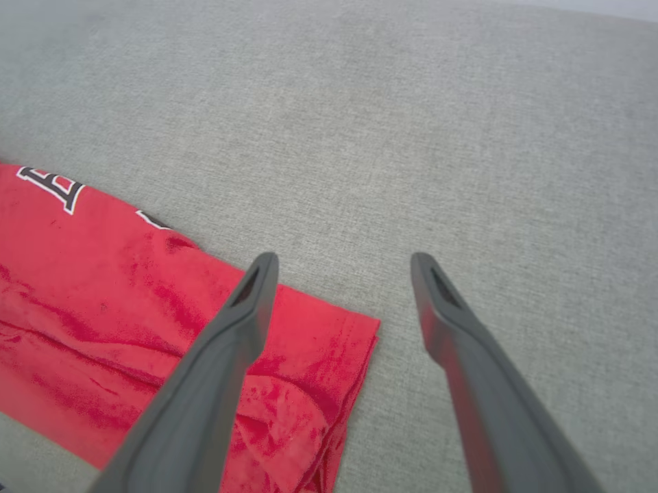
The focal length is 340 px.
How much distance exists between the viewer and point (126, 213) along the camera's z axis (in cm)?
23.0

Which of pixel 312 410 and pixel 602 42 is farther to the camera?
pixel 602 42

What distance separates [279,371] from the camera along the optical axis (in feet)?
0.59

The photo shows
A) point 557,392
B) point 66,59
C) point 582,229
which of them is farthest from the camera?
point 66,59

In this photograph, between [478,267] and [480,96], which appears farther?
[480,96]

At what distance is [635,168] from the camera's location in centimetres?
20.2

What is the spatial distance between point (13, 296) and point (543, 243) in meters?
0.34

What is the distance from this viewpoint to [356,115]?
24.6 centimetres

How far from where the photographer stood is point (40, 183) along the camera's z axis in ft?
0.82

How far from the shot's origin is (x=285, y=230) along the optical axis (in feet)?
0.70

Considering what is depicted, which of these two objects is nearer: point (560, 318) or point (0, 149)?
point (560, 318)

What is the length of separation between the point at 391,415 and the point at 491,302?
0.08 metres

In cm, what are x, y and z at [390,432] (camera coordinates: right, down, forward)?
(3.1, 9.5, 17.0)

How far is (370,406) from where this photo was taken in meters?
0.17

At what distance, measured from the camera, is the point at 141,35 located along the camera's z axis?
341mm

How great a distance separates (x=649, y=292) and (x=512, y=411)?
0.591ft

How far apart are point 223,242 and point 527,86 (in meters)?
0.25

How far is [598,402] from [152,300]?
0.25m

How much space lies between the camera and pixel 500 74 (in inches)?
9.81

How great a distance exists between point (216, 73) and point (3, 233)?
20.6 cm

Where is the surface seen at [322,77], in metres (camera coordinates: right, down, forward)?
(-0.005, -0.138, 0.270)

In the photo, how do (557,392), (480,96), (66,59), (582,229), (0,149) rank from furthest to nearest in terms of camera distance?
(66,59)
(0,149)
(480,96)
(582,229)
(557,392)

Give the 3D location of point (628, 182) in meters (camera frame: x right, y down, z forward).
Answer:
(0.189, -0.040, 0.199)
